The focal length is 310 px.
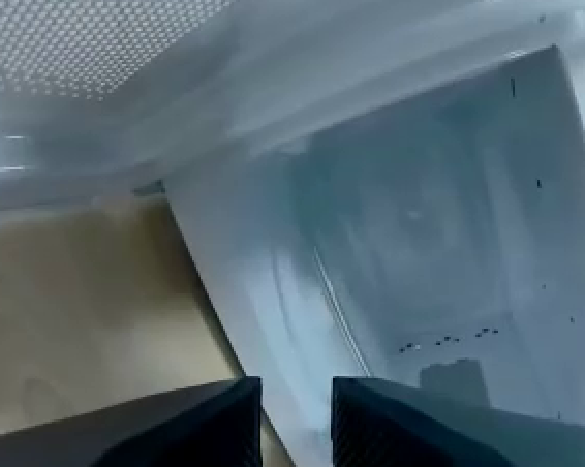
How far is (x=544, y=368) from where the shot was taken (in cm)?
24.6

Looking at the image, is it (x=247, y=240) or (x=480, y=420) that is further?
(x=247, y=240)

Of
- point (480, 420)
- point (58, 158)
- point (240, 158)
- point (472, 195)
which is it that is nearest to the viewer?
point (480, 420)

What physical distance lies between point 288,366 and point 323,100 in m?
0.16

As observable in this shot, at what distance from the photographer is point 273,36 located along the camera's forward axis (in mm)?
71

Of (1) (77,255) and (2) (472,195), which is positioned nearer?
(1) (77,255)

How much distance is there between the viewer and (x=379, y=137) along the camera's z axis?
36.5 cm

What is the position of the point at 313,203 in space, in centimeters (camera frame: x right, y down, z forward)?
(2.1, -3.1, 32.1)

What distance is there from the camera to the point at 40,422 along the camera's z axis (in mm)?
97

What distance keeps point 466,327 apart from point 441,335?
0.118ft

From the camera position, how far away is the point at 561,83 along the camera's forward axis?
0.328 feet

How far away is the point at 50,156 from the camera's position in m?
0.08

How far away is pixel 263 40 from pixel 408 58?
55 mm

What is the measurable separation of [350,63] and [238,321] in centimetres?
15.1

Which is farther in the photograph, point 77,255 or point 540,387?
point 540,387

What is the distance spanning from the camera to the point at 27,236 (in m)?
0.12

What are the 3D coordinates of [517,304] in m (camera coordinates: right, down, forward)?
(0.272, 0.087, 0.324)

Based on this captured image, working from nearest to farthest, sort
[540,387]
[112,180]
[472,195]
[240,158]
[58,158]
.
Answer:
[58,158] < [112,180] < [240,158] < [540,387] < [472,195]

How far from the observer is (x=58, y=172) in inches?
3.67

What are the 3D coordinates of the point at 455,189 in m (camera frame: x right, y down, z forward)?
(0.202, -0.055, 0.358)

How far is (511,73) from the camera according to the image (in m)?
0.15

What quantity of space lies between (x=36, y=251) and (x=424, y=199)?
38.6 cm

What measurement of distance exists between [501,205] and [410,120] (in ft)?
0.47
